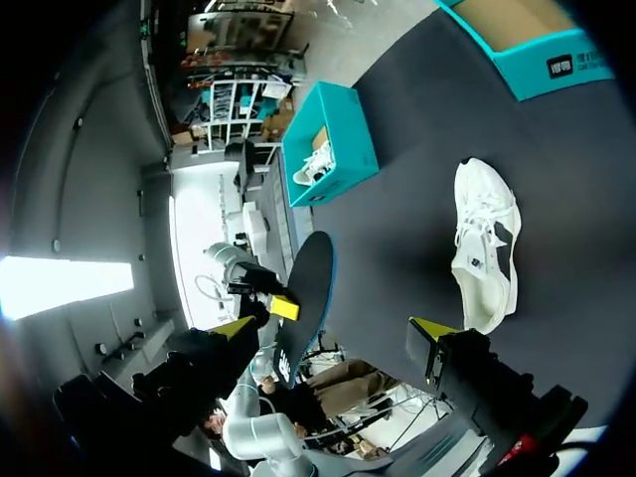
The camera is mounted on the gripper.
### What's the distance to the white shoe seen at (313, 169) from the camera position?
about 25.5 inches

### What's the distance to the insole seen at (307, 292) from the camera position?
about 10.1 inches

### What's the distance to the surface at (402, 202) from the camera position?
about 18.9 inches

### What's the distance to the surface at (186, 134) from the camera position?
about 124.8 inches

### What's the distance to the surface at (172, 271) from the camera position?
about 141.6 inches

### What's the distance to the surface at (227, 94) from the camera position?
about 93.6 inches

